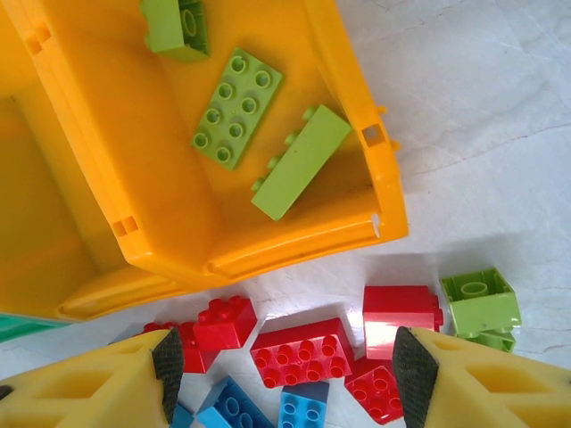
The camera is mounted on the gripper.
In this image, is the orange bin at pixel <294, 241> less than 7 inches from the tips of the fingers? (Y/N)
Y
